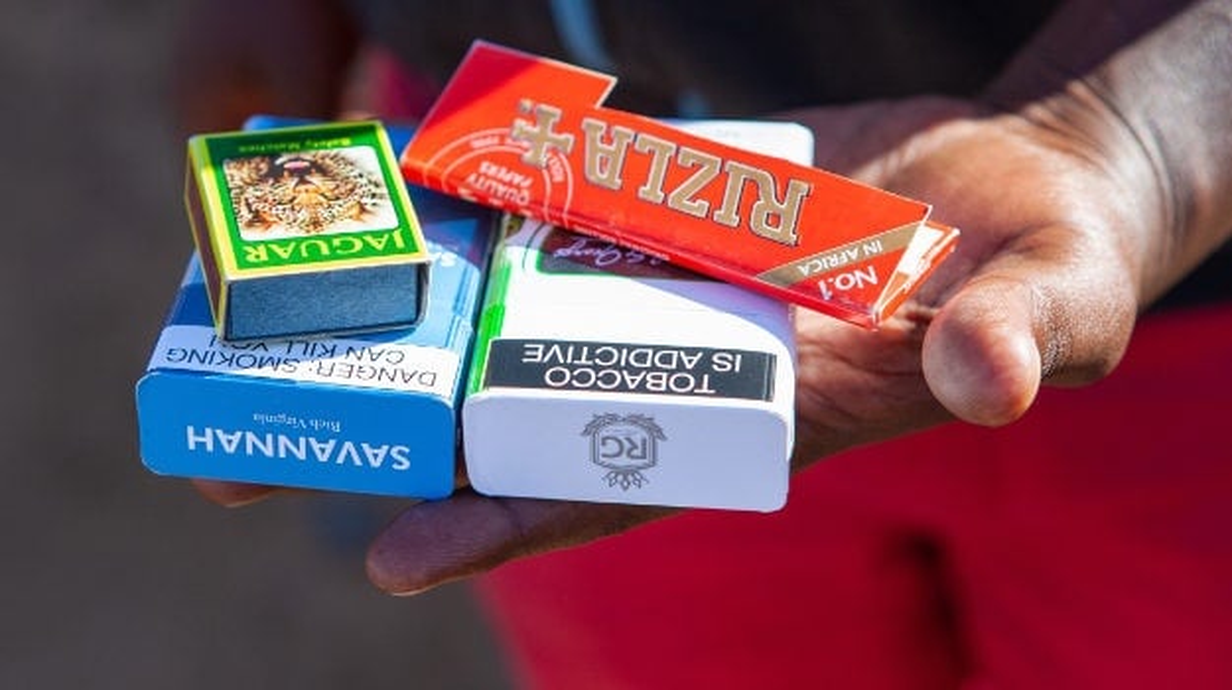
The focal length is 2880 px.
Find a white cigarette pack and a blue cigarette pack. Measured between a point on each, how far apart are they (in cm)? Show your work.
White cigarette pack: at (629, 369), depth: about 45.4 cm
Blue cigarette pack: at (322, 383), depth: about 45.5 cm
Offset in the image plane: about 4.9 cm
Depth offset = 45.5 - 45.4 = 0.1 cm
Total distance = sqrt(offset in the image plane^2 + depth offset^2) = sqrt(4.9^2 + 0.1^2) = 4.9 cm
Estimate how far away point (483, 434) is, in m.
0.456
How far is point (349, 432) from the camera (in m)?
0.459
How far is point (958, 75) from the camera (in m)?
0.538
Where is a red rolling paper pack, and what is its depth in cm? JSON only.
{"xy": [669, 188], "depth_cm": 48.8}
